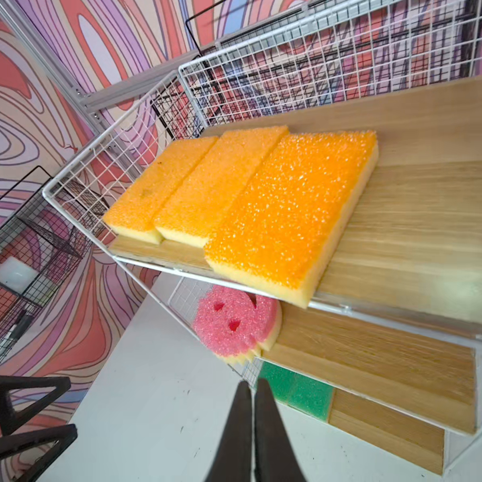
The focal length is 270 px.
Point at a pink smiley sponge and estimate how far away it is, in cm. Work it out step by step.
Position in the image: (236, 325)
Opposite edges: (195, 317), (276, 337)
Size in the image = sqrt((276 - 195)^2 + (337 - 317)^2) = 83 px
True size: about 10.2 cm
Depth = focal length * true size / size in the image = 270 * 10.2 / 83 = 33.2 cm
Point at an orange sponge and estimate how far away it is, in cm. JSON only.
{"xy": [270, 246], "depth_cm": 14.9}
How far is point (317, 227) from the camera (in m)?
0.144
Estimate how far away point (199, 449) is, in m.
0.512
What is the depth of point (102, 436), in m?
0.610
